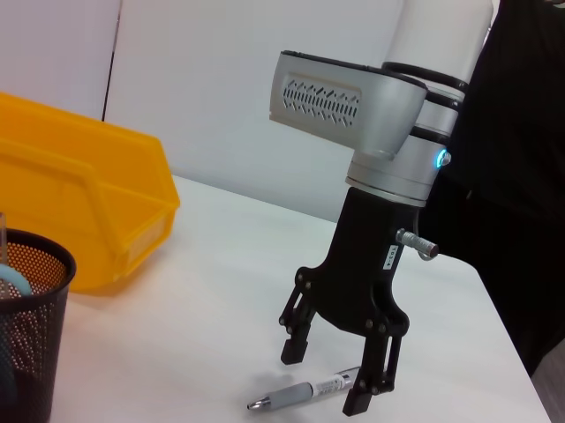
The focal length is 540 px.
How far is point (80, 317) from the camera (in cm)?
42.3
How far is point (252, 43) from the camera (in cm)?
77.4
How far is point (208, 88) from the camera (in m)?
0.80
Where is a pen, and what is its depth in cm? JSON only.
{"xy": [305, 390], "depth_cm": 39.2}
